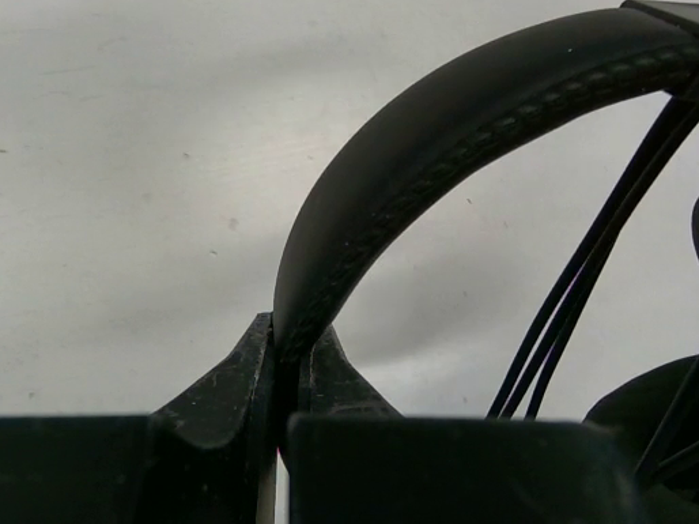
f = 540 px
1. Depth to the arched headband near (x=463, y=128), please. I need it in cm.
9.0 cm.
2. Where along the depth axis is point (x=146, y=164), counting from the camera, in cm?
28.7 cm.
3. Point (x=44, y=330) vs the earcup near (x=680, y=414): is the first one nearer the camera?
No.
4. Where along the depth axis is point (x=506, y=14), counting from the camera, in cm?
32.8 cm.
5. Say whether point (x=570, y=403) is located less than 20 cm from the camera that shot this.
No.
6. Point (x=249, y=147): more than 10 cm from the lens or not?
Yes.
